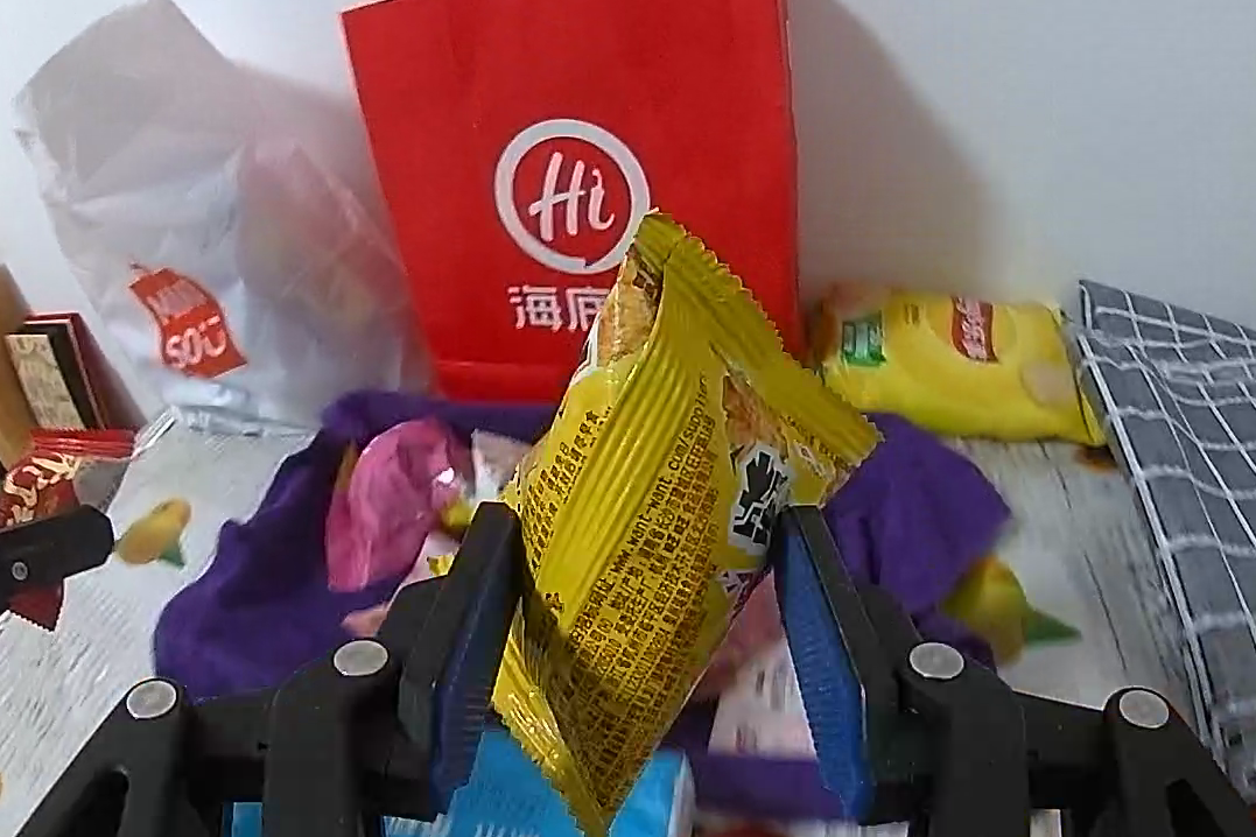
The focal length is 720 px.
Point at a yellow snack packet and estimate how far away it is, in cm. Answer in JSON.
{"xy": [689, 429], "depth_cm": 10.4}
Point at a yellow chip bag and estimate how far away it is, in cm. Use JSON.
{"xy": [955, 365], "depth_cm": 39.2}
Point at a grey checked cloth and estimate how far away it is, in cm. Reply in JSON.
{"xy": [1220, 419], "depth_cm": 33.9}
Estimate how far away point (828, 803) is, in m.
0.212
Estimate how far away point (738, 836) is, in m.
0.219
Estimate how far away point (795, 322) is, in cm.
37.4
